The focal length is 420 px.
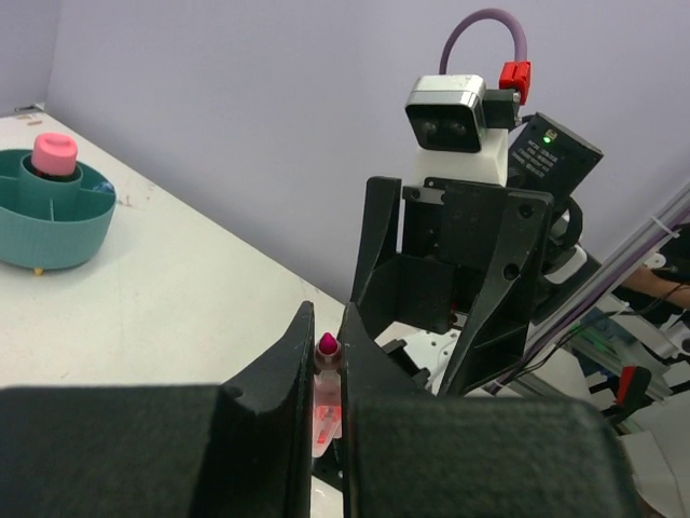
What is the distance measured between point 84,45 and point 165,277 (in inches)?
18.91

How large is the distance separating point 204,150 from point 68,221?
12.18 inches

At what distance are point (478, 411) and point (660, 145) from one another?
2.449 feet

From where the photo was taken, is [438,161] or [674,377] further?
[674,377]

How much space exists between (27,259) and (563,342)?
830 mm

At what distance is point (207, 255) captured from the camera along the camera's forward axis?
2.337 feet

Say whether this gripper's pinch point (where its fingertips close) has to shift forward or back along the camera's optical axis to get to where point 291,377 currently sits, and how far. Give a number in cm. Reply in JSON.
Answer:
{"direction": "back", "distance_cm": 6.2}

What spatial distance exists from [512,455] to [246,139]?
79.0cm

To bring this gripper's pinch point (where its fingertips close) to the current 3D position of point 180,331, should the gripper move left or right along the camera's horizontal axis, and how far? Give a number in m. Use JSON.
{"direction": "left", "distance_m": 0.223}

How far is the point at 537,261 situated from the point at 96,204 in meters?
0.547

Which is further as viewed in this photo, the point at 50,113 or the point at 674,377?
the point at 674,377

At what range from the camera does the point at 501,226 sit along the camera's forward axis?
0.224 meters

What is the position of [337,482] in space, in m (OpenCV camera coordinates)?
(-0.017, 0.267, 0.507)

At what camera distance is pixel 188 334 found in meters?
0.569

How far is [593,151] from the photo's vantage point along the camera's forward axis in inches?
10.96

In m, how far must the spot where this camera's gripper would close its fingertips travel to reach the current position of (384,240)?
0.118

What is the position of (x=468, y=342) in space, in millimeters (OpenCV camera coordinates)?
(57, 39, 206)

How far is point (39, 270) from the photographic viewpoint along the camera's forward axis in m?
0.511

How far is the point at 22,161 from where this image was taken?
481 mm

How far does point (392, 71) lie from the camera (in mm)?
653

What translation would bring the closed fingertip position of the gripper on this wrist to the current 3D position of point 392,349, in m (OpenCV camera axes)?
(0.057, 0.078, 0.349)

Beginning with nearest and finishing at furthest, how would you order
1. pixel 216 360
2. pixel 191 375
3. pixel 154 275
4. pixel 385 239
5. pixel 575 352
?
pixel 385 239
pixel 191 375
pixel 216 360
pixel 154 275
pixel 575 352

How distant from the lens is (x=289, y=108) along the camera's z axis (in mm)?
716

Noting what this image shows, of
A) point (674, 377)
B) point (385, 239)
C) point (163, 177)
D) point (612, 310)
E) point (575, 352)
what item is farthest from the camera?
point (674, 377)

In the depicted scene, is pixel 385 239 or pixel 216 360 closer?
pixel 385 239

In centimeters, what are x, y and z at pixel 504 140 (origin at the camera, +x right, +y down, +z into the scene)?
(9.0, -7.2, 24.9)

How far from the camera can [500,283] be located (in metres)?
0.217
